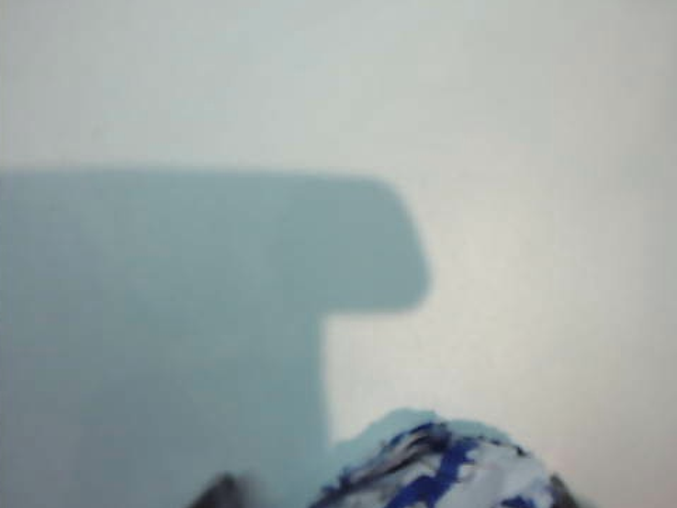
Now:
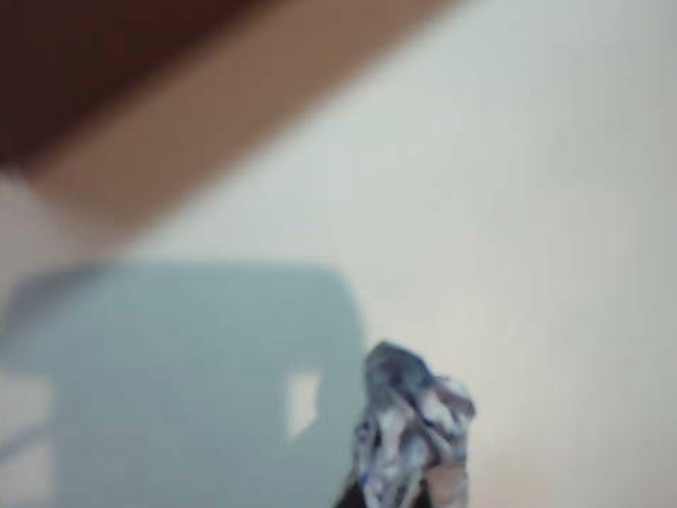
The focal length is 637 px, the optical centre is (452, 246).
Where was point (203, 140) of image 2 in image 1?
out of view
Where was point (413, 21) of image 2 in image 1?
out of view
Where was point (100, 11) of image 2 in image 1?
out of view
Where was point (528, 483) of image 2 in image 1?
[557, 253]
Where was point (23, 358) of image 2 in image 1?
out of view
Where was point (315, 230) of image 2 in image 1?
out of view
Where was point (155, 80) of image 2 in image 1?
out of view
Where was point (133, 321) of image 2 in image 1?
out of view
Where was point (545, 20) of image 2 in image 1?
out of view
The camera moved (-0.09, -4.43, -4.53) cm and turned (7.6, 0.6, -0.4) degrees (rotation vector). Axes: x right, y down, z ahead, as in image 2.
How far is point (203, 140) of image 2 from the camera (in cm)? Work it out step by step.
Match in image 1: out of view, so can't triangulate
Depth: about 16.7 cm
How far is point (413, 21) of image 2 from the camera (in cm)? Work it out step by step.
Match in image 1: out of view, so can't triangulate
Depth: about 18.0 cm
